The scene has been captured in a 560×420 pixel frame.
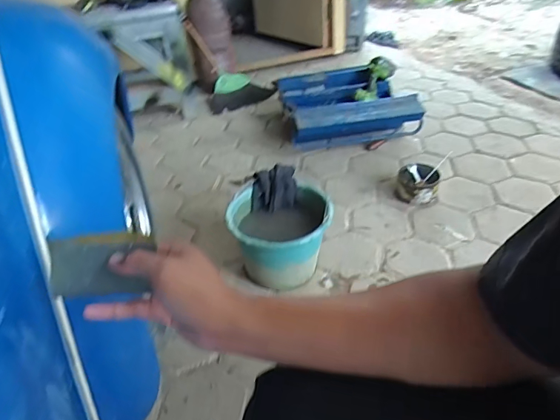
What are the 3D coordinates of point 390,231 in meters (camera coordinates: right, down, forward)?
(0.355, 0.068, 1.348)

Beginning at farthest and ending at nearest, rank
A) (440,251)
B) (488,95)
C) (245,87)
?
(245,87)
(488,95)
(440,251)

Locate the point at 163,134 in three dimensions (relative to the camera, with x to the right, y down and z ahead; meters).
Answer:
(-0.529, -0.344, 1.894)

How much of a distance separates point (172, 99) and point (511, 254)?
188.7 centimetres

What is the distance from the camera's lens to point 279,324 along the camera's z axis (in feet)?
1.297

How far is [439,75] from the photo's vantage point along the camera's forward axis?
7.580 feet

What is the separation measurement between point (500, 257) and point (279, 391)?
25.1cm

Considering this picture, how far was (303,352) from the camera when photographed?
0.389 metres

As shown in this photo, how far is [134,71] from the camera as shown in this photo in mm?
2125

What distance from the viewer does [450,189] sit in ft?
4.836

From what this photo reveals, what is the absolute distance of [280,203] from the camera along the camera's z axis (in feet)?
4.142

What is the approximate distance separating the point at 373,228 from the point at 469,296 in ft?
3.275

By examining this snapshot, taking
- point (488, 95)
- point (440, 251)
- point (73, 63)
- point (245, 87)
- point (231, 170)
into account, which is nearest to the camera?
point (73, 63)

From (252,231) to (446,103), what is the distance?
4.212ft

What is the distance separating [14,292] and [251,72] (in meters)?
2.198

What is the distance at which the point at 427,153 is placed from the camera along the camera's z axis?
1709 mm

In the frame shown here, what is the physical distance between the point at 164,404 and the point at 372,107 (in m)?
1.276

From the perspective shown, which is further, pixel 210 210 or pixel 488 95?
pixel 488 95

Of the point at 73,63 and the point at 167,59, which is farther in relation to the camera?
the point at 167,59

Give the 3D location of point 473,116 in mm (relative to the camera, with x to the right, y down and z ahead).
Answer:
(884, -428, 1906)

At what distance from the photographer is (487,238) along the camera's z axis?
1.303m

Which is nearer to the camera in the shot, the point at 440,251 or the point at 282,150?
the point at 440,251

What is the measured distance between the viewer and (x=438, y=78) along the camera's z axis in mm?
2277
